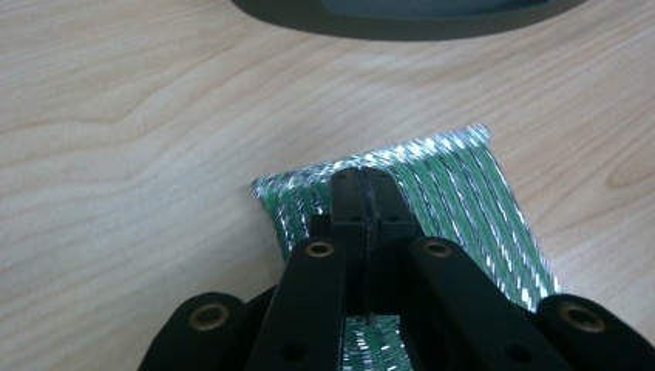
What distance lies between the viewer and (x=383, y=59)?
0.152m

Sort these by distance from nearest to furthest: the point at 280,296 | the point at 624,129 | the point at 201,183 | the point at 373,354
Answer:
the point at 280,296
the point at 373,354
the point at 201,183
the point at 624,129

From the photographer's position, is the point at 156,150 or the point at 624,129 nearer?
the point at 156,150

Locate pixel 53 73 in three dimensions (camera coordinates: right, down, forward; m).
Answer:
(-0.111, -0.045, 0.134)

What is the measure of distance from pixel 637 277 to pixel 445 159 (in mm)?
86

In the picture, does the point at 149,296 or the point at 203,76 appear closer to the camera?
the point at 149,296

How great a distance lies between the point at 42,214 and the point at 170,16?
0.316 feet

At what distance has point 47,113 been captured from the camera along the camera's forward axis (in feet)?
0.423

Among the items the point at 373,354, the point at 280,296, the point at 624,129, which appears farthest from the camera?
the point at 624,129

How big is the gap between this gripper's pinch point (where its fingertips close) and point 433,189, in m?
0.037

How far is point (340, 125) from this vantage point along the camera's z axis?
0.139 m

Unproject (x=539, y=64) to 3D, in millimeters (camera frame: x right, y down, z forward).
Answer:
(102, -59, 160)

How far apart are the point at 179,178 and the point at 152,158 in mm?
14

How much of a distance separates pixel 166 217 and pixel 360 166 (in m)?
0.073

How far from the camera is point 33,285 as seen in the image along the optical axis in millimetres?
110

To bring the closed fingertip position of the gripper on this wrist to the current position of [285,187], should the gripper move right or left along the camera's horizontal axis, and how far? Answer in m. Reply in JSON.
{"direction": "left", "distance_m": 0.026}

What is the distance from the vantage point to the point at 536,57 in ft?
0.528

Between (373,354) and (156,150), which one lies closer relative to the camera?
(373,354)

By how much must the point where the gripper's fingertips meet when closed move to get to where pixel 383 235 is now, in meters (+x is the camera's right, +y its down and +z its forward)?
(0.004, 0.004, -0.033)

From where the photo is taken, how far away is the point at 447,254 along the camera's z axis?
72mm

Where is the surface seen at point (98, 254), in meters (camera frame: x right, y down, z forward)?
(-0.079, 0.024, 0.115)

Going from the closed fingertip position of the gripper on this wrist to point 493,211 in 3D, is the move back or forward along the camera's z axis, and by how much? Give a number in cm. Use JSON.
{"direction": "forward", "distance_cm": 1.8}

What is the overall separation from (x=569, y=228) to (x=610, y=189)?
29 millimetres

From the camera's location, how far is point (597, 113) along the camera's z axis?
154 mm

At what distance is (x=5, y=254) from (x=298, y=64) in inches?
5.01

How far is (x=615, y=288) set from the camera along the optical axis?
0.128 meters

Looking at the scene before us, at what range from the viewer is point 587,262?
0.130 m
